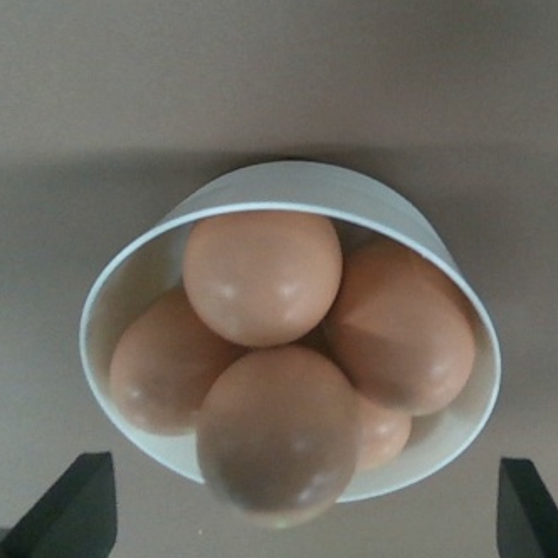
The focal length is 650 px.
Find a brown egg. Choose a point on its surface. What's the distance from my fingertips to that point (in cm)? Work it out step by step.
Where the fingertips would meet: pixel (312, 473), depth ≈ 16.4 cm
Brown egg: pixel (259, 268), depth ≈ 15.6 cm
Ahead = object depth - fingertip depth = 15.6 - 16.4 = -0.8 cm
Right of the fingertips ≈ -1.2 cm
Down from the fingertips ≈ -5.2 cm
Distance = sqrt(ahead^2 + right^2 + down^2) = sqrt((-0.8)^2 + (-1.2)^2 + (-5.2)^2) = 5.4 cm
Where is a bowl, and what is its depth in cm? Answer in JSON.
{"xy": [360, 204], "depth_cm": 16.5}
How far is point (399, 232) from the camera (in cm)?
15.7
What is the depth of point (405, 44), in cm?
17.5
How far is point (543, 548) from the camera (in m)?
0.114
